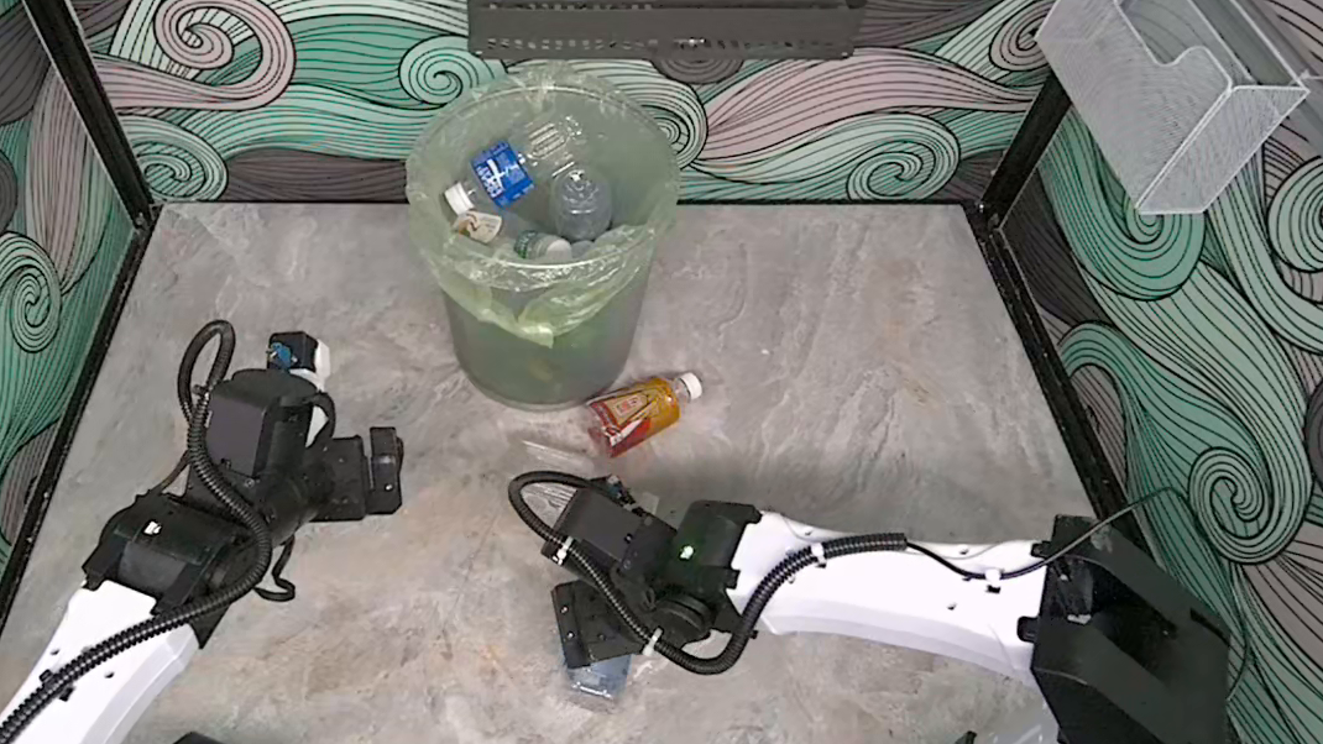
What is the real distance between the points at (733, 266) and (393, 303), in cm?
44.1
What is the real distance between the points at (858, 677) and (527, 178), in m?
0.579
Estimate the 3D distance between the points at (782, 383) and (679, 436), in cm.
14.9
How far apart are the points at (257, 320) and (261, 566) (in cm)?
62.3
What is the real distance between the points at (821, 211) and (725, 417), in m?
0.369
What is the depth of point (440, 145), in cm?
92.6
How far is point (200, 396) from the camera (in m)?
0.572
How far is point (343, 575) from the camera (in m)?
0.905
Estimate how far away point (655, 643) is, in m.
0.607
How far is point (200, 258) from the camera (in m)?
1.180
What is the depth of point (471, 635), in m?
0.867
